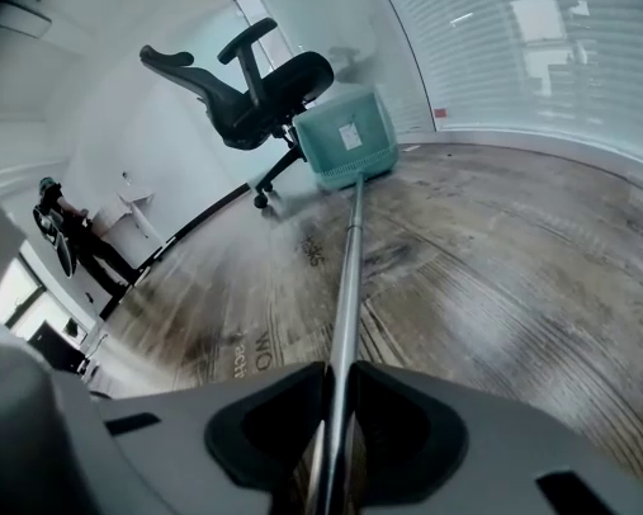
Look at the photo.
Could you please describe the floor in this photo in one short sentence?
The floor has a greyish-brown, wood-look surface.
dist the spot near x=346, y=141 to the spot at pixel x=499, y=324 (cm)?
Approximately 52.4 cm
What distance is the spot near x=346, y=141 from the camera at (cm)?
Approximately 47.3 cm
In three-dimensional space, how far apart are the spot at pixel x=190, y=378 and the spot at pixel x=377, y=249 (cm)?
Approximately 31.4 cm
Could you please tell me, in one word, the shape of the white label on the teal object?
Rectangular
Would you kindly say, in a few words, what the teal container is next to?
A black office chair
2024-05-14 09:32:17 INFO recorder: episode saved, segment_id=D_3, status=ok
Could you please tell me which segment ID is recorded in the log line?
The segment ID in the log line is D_3.
